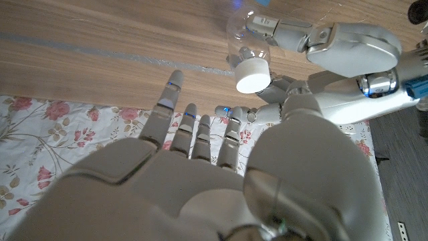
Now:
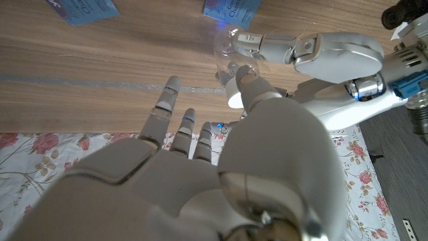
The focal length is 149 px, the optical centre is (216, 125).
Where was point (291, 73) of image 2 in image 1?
[305, 61]
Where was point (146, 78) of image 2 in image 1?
[156, 52]
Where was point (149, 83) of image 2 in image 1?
[159, 58]
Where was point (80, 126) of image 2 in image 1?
[90, 96]
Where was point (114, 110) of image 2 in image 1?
[123, 83]
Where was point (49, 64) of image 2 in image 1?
[62, 28]
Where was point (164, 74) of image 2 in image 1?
[176, 50]
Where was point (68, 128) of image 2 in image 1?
[79, 98]
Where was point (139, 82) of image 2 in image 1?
[150, 56]
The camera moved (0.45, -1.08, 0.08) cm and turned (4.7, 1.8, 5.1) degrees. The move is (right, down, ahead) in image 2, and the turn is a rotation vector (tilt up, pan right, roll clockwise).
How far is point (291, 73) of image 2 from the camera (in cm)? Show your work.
Match in image 1: (305, 61)
Lens distortion: small, but non-square pixels can throw off triangulation
Depth by eye ≈ 36.1 cm
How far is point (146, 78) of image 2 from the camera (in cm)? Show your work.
Match in image 1: (156, 52)
Lens distortion: small, but non-square pixels can throw off triangulation
Depth by eye ≈ 31.6 cm
